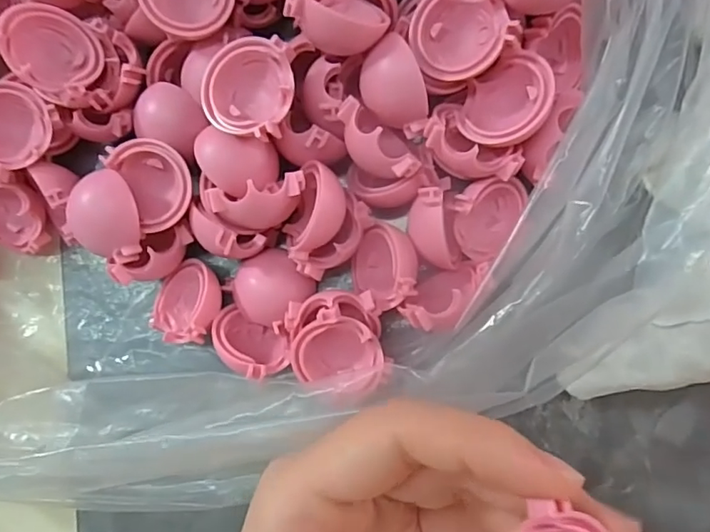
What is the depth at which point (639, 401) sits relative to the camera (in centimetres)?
18.4

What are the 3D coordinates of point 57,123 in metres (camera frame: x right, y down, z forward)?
(-0.101, -0.049, 0.178)

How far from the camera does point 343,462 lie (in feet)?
0.432

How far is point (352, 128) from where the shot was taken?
16.6 centimetres

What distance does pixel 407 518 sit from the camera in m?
0.163

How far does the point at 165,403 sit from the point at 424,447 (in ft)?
0.327

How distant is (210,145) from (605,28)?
12.4cm

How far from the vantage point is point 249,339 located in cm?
18.9

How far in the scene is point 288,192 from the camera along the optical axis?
0.163 metres

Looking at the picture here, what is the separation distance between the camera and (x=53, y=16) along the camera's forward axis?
17.0 cm

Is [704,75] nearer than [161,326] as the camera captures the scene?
Yes

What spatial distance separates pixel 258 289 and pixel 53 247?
0.086 m

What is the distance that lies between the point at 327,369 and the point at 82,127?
11.9cm

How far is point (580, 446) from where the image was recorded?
0.185 m

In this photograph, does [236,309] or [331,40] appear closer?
[331,40]

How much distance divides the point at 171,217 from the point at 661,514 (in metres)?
0.191

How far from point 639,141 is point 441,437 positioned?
4.36 inches

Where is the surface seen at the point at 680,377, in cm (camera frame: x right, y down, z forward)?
(10.4, 3.6, 17.5)

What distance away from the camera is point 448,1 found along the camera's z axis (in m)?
0.166

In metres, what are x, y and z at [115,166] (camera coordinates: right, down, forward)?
(-0.079, -0.033, 0.174)

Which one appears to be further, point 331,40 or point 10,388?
point 10,388
